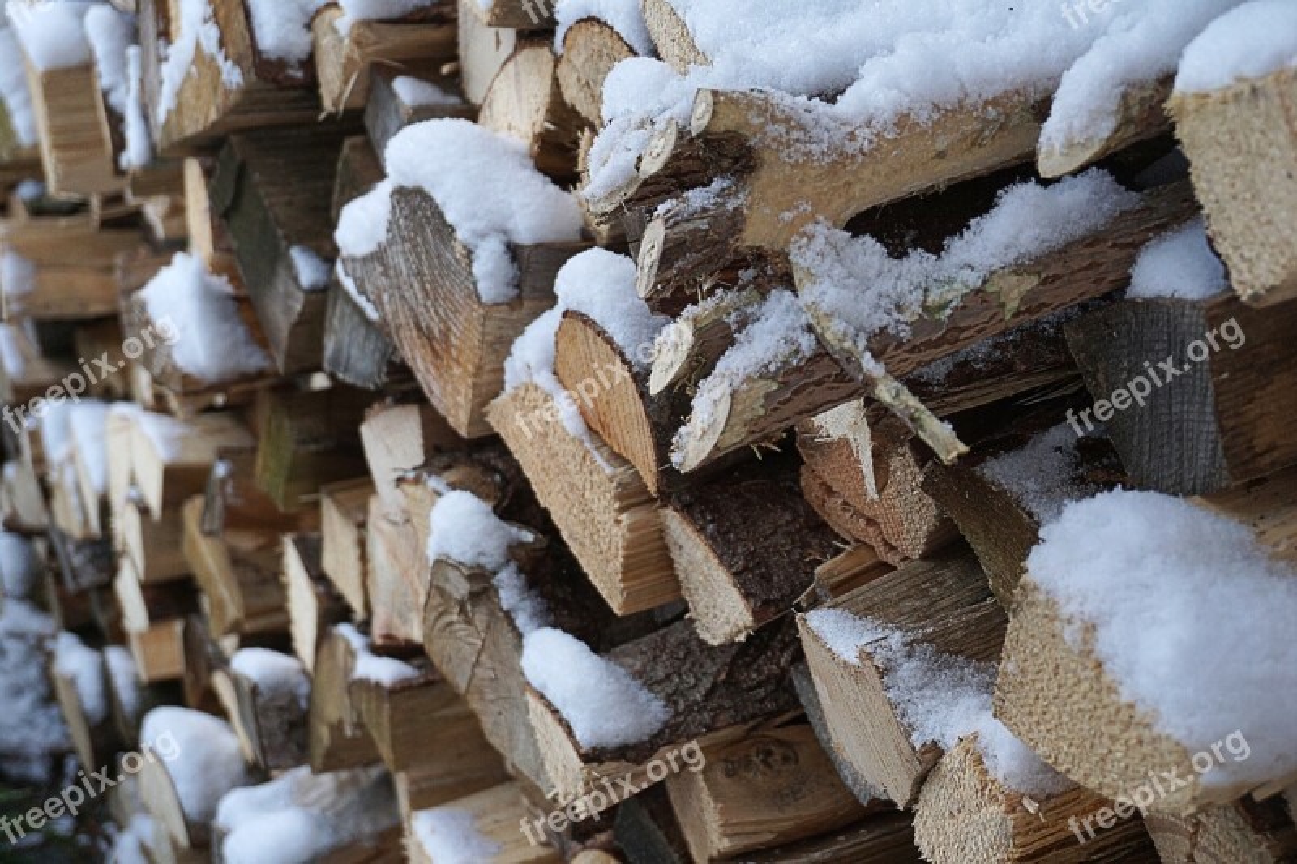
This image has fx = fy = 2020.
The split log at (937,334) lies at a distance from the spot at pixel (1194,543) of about 5.6 inches.
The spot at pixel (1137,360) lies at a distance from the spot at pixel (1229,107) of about 4.8 inches.
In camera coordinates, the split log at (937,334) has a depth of 35.2 inches.
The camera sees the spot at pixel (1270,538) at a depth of 33.9 inches.
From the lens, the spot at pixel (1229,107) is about 31.4 inches away.
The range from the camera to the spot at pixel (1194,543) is 33.8 inches.
